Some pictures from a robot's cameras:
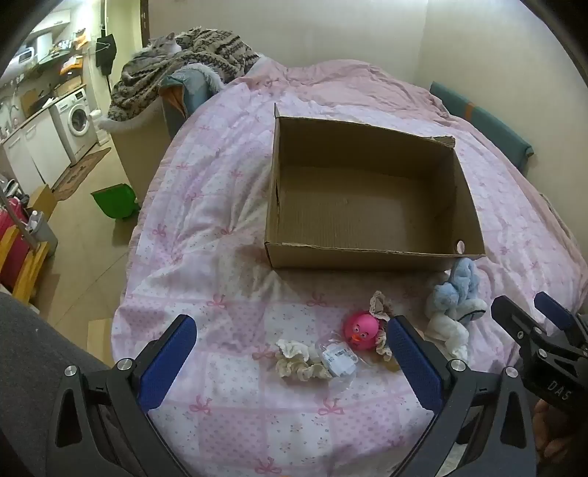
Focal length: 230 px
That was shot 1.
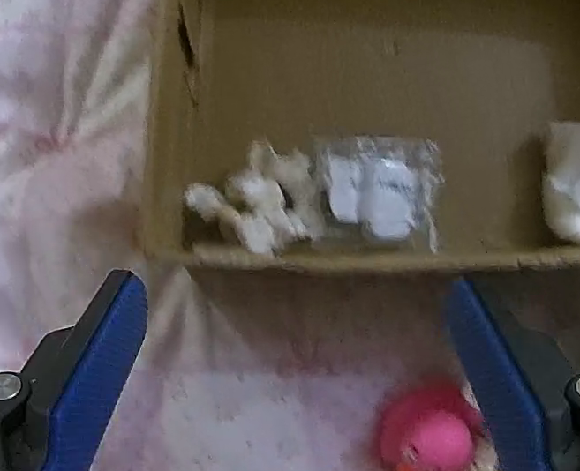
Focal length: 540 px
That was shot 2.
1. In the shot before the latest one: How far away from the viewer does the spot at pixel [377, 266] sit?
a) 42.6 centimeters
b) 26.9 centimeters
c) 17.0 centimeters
b) 26.9 centimeters
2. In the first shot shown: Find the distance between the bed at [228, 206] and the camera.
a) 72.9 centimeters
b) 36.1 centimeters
b) 36.1 centimeters
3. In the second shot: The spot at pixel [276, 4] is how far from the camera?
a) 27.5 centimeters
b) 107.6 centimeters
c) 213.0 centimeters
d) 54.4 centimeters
a) 27.5 centimeters
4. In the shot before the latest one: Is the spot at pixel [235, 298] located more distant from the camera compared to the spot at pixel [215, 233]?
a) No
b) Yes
a) No
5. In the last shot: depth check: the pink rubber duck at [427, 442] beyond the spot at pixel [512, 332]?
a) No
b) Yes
b) Yes
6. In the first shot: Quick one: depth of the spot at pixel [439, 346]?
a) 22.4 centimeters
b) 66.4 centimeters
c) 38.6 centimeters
a) 22.4 centimeters
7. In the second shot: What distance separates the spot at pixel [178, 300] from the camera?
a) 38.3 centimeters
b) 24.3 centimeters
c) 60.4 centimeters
b) 24.3 centimeters
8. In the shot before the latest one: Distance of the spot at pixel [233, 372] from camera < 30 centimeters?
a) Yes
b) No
a) Yes
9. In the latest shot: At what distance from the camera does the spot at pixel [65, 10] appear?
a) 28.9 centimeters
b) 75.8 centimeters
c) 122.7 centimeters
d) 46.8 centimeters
a) 28.9 centimeters
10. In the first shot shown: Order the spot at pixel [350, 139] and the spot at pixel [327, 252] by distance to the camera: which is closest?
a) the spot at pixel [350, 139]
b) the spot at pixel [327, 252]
b) the spot at pixel [327, 252]
